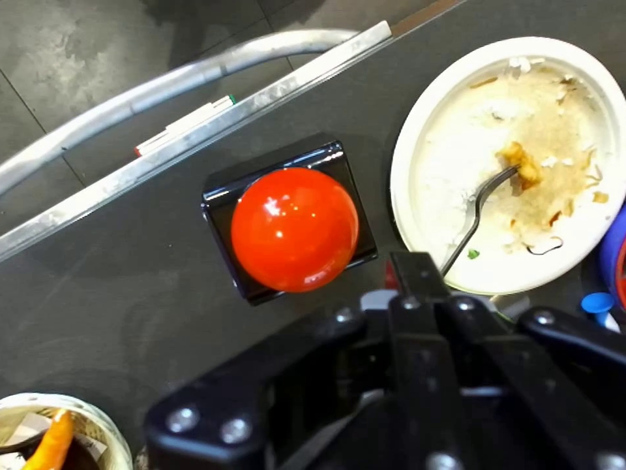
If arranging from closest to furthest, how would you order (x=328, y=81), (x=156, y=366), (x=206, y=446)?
(x=206, y=446)
(x=328, y=81)
(x=156, y=366)

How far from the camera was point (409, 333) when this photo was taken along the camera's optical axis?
0.354 feet

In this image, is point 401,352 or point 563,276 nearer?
point 401,352

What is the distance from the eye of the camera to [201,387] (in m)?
0.094

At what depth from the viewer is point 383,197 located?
422mm

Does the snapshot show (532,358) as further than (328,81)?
No

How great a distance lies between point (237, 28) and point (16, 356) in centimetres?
91.5

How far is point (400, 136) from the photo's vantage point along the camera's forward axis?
0.390m

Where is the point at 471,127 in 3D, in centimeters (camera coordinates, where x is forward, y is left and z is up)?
(40.8, -13.6, 9.2)

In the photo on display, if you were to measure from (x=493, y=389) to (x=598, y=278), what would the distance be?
0.446 metres

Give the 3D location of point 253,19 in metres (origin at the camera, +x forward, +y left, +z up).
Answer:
(1.118, 0.137, 0.500)

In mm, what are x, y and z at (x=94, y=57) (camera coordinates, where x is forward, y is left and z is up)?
(1130, 507, 414)

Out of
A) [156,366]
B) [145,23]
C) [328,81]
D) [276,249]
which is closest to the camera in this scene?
[276,249]

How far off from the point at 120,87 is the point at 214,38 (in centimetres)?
25.3

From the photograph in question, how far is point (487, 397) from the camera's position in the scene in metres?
0.096

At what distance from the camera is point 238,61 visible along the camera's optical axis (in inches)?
18.20

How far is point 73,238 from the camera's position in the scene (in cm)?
40.5

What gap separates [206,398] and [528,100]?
15.98 inches

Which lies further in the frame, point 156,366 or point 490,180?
point 156,366

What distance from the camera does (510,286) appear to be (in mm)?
444

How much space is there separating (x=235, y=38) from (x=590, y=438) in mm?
1189

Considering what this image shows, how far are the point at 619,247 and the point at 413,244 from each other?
18.2cm

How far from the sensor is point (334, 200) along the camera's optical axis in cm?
32.0
